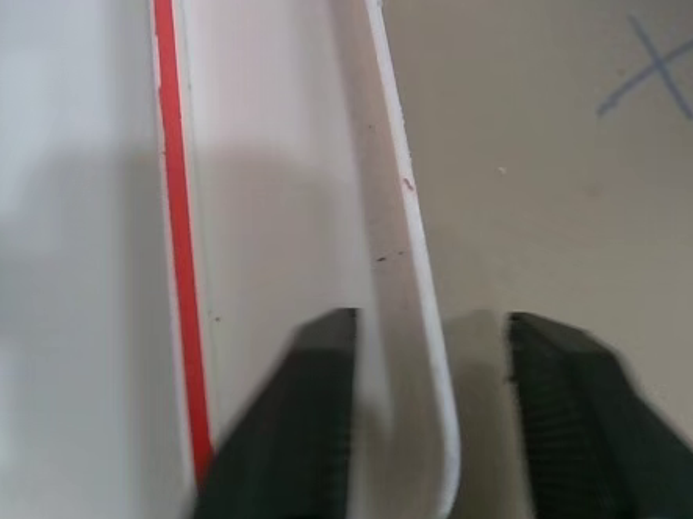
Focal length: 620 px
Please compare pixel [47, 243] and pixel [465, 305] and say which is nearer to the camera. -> pixel [465, 305]
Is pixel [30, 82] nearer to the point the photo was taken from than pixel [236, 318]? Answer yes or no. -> no
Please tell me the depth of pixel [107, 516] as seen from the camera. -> 10.5 centimetres
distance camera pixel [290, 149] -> 12.4 centimetres
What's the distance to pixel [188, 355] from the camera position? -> 11.0 centimetres
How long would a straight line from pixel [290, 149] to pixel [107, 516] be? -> 7.4 centimetres
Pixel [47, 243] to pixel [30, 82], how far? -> 3.8 centimetres
